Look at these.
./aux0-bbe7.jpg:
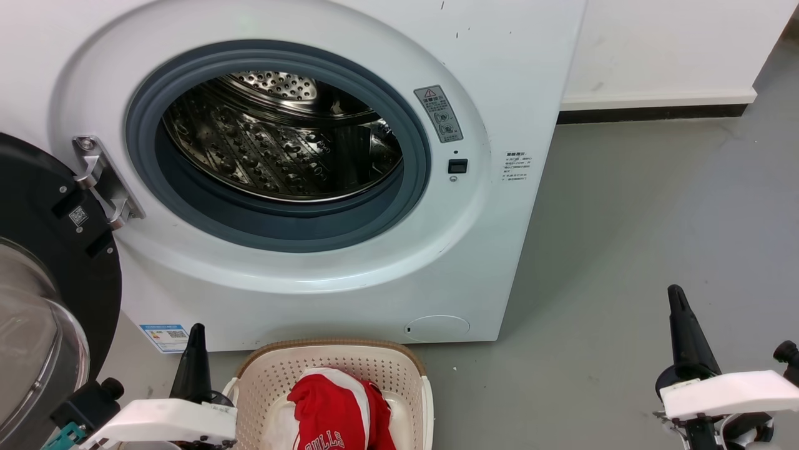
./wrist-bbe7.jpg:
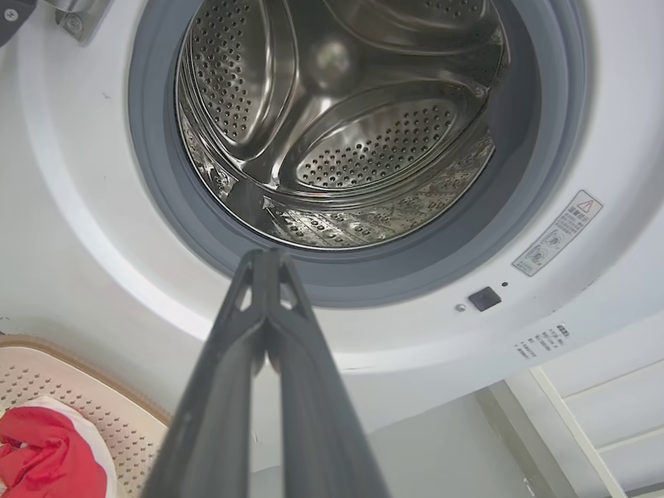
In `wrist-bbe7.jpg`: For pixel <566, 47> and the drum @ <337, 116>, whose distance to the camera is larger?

The drum @ <337, 116>.

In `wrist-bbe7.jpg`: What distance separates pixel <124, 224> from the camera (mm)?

353 millimetres.

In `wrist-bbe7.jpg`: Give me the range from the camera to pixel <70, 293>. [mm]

381 millimetres.

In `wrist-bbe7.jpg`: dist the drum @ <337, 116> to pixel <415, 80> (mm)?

137 millimetres.

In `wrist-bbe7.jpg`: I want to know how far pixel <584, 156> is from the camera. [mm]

315 millimetres.

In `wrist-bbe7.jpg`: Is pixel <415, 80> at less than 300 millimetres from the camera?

No.

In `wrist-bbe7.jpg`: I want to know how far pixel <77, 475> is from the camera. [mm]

327 millimetres.

